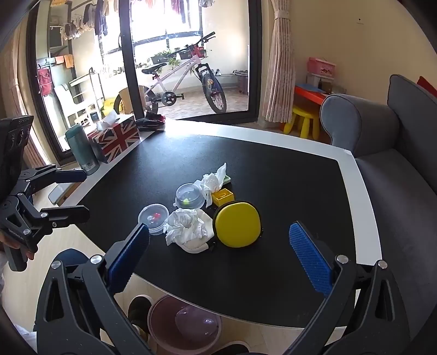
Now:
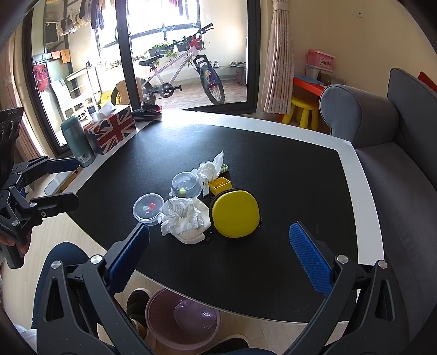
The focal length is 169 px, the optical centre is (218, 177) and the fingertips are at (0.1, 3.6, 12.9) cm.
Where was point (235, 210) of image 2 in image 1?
[238, 221]
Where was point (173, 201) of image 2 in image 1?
[178, 213]
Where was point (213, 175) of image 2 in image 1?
[216, 186]
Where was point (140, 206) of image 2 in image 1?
[145, 216]
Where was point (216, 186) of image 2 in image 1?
[219, 198]
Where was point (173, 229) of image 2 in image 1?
[178, 239]
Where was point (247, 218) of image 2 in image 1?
[248, 229]
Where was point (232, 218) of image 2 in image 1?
[235, 228]
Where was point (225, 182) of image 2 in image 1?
[228, 193]
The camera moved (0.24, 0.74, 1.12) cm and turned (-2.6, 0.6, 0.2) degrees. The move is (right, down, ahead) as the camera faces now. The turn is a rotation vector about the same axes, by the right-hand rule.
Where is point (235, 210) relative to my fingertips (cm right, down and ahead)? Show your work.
Match in image 1: (238, 221)
Lens distortion: small
With the camera's turn undone = (238, 221) rotated by (2.6, -0.6, -0.2) degrees = (236, 213)
Shift in y = 213 − 210 = 3 px, too small to triangulate
Depth by eye ≈ 23.7 cm
Right of the camera ≈ 2.5 cm
Down from the camera ≈ 4.8 cm
Offset = (right, down, depth) − fingertips = (2.5, 4.8, 23.7) − (0.1, 3.6, 12.9) = (2.4, 1.2, 10.8) cm
Is that point where the fingertips would close? no
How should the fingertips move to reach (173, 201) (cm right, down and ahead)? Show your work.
Match in image 1: (178, 213)
Lens distortion: small
With the camera's turn undone = (178, 213) rotated by (2.6, -0.6, -0.2) degrees = (177, 205)
Shift in x = 177 − 173 = 4 px, too small to triangulate
Depth by eye ≈ 21.8 cm
Right of the camera ≈ -5.9 cm
Down from the camera ≈ 3.3 cm
Offset = (right, down, depth) − fingertips = (-5.9, 3.3, 21.8) − (0.1, 3.6, 12.9) = (-6.0, -0.3, 8.9) cm
Is that point where the fingertips would close? no
